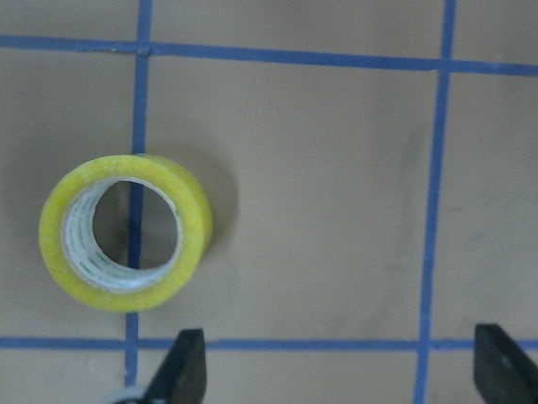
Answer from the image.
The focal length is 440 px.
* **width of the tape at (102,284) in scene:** 116 millimeters.
